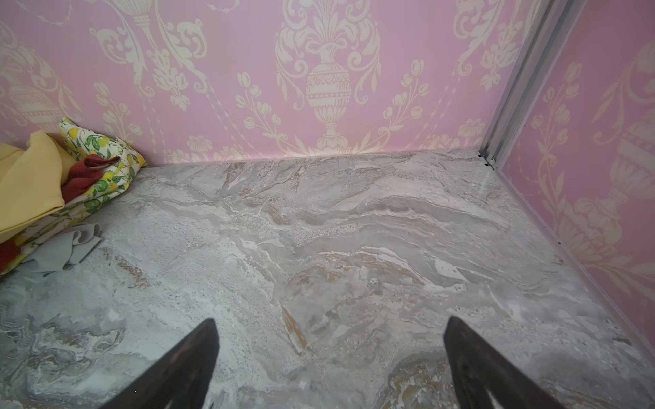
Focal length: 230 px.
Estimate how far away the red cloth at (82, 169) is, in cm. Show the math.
Physical span ≈ 4.6 cm
Edges: (76, 162), (94, 183)
Span in the image = √((94 - 76)² + (183 - 162)²) = 28 px
Depth = focal length × physical span / span in the image = 230 × 4.6 / 28 = 37.8 cm
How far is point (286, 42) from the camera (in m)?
0.36
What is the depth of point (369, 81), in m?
0.40
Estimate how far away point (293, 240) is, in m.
0.32
